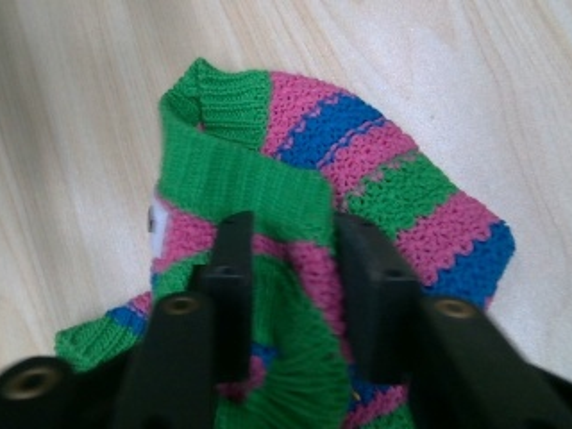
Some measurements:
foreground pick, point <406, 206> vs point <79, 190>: point <406, 206>
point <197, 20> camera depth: 153 millimetres
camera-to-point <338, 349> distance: 76 millimetres
